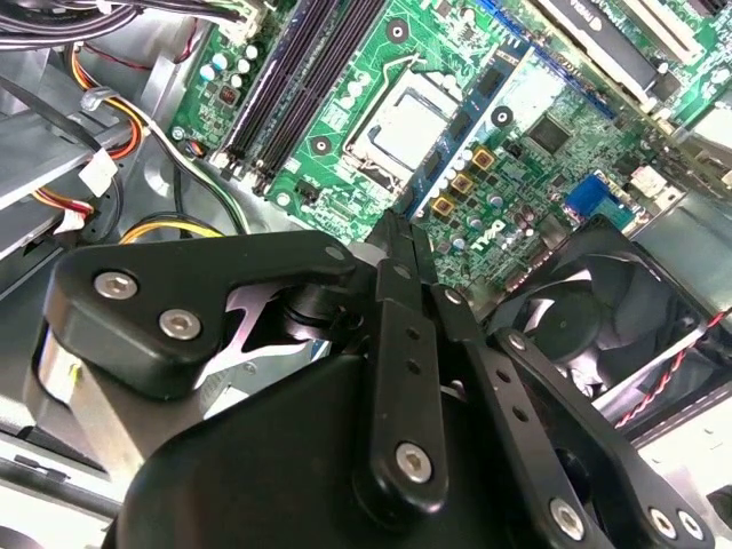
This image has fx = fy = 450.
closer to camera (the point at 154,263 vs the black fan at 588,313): point at 154,263
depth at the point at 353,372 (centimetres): 8.6
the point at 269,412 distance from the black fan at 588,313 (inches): 7.0
